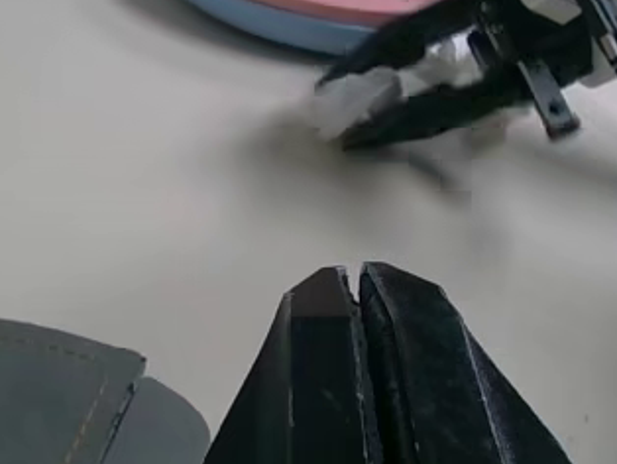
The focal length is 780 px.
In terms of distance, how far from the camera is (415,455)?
0.205ft

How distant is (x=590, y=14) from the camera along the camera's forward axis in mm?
270

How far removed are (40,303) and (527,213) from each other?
200mm

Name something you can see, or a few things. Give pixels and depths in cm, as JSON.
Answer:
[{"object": "light blue plate", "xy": [246, 12], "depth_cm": 38.5}]

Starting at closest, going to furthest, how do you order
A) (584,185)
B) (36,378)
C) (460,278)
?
(36,378) < (460,278) < (584,185)

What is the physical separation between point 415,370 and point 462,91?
257 millimetres

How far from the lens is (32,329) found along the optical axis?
17.5 centimetres

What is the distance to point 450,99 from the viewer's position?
1.026 ft

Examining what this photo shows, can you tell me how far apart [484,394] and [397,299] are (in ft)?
0.049

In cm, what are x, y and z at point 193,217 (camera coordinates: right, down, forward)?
(-4.0, -0.5, 27.2)

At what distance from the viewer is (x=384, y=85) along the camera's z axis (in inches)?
12.52

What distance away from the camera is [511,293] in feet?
0.915

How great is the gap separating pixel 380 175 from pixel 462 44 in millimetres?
62

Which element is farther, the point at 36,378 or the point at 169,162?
the point at 169,162

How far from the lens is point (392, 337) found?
2.95 inches

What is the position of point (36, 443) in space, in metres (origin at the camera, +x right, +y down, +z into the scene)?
(-0.054, 0.042, 0.151)

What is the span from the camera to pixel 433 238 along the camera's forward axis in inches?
11.62

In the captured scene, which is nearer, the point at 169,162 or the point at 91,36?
the point at 169,162
